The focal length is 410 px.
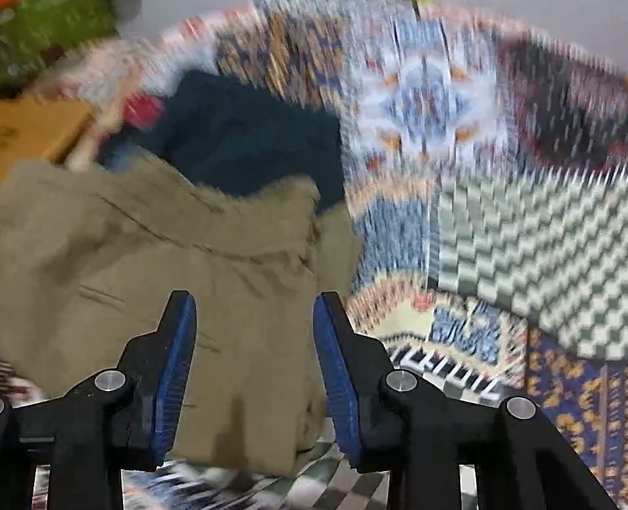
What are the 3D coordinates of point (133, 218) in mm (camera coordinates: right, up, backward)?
(-134, 26, -282)

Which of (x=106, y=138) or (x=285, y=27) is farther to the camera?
(x=285, y=27)

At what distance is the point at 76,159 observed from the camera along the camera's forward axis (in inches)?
18.28

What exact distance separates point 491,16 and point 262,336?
569mm

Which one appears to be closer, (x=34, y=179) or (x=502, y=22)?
(x=34, y=179)

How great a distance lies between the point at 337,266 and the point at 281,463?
13.3 cm

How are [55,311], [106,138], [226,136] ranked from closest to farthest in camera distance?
[55,311] → [226,136] → [106,138]

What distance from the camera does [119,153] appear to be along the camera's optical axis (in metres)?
0.389

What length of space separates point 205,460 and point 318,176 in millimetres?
257

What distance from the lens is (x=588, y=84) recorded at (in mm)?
391

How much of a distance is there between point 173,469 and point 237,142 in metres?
0.282

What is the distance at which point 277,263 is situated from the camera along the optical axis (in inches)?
10.58

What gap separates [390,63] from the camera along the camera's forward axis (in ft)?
1.554

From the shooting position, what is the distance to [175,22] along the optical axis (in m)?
1.327

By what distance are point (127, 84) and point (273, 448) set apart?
56.6 cm

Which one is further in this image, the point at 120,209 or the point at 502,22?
the point at 502,22

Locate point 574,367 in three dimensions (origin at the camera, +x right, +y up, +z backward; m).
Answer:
(0.209, -0.093, -0.267)

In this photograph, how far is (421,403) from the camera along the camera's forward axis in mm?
77

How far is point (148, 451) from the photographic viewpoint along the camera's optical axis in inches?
2.58

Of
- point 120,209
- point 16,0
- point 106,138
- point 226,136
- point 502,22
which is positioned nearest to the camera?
point 120,209

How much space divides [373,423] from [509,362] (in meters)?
0.202

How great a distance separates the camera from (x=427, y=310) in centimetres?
24.6

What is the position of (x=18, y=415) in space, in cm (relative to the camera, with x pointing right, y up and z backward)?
(-5.9, -3.6, -6.4)
